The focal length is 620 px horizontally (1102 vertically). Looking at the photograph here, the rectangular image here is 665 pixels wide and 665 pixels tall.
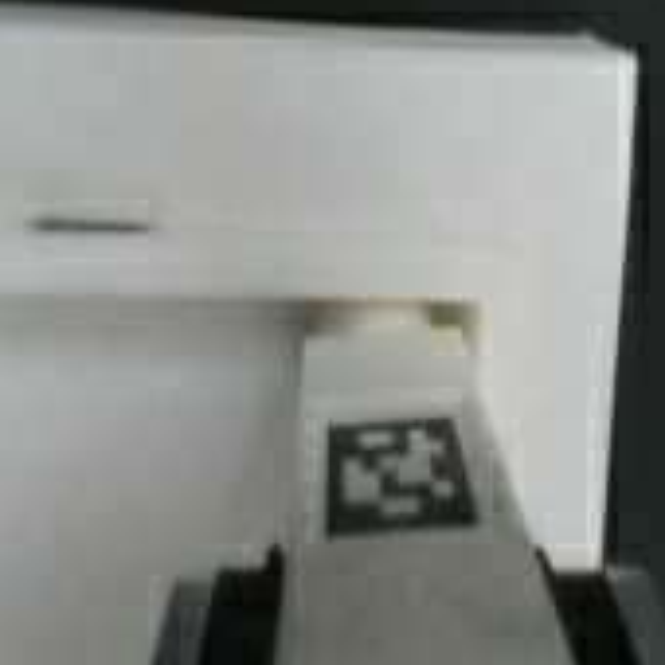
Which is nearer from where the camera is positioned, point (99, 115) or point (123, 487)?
point (99, 115)

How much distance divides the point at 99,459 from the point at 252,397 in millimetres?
38

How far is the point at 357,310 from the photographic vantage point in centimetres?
12.5

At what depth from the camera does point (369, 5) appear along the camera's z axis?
138mm

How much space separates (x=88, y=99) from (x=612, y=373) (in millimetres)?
105

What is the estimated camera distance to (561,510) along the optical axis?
0.127 metres

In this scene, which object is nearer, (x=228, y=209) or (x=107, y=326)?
(x=228, y=209)

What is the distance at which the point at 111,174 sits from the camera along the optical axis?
0.394 feet

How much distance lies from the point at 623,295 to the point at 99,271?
118 mm

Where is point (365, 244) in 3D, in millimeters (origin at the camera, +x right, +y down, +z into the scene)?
(6, -10, 119)

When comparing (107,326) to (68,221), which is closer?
(68,221)

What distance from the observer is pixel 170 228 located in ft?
0.398

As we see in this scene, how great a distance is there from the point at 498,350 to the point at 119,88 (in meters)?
0.078

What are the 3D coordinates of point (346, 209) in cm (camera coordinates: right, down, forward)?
(0.3, -1.3, 11.8)

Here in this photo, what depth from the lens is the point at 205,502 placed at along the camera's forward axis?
0.510 feet

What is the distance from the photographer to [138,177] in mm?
120

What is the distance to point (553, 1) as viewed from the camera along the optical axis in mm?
135

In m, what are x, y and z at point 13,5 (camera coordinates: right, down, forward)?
(-0.068, -0.039, 0.136)

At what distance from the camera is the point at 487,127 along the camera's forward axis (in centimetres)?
11.4

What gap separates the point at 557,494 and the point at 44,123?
4.27 inches

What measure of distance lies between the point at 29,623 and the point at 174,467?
45mm
